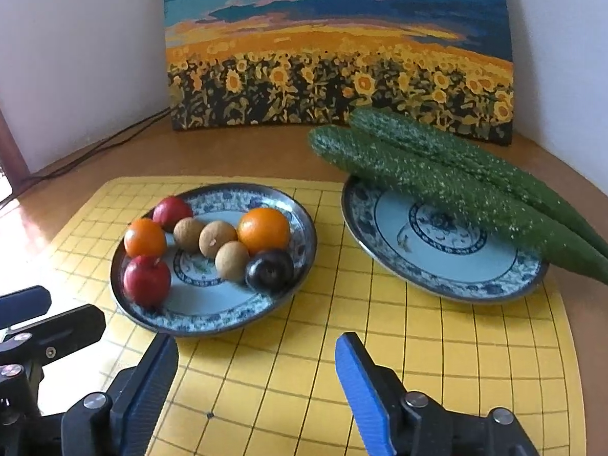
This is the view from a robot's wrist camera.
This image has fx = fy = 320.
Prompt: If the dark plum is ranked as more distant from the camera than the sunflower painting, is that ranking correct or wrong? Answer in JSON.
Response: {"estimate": "wrong"}

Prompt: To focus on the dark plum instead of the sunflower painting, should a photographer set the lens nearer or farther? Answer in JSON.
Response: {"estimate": "nearer"}

